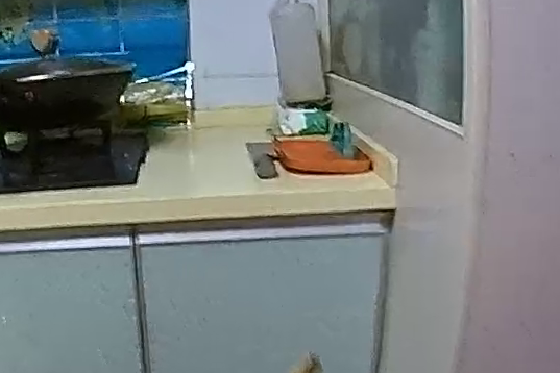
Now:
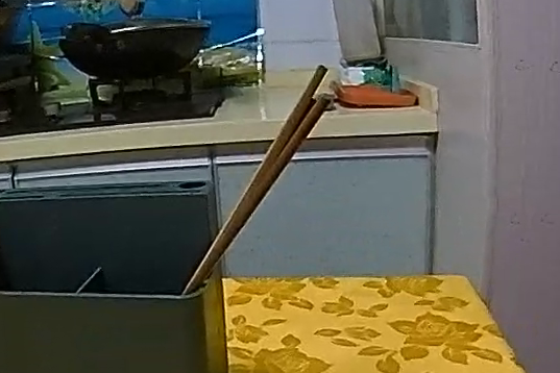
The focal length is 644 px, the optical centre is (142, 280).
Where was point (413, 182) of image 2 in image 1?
[364, 265]
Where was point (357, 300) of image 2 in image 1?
out of view
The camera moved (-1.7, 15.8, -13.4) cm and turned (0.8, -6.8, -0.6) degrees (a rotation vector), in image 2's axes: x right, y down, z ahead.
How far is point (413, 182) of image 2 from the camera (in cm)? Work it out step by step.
Same point in image 1: (364, 265)
Lens distortion: too large to triangulate
Estimated depth ≈ 102.9 cm
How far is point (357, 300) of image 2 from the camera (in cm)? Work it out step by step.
Same point in image 1: out of view, so can't triangulate
Estimated depth ≈ 60.0 cm
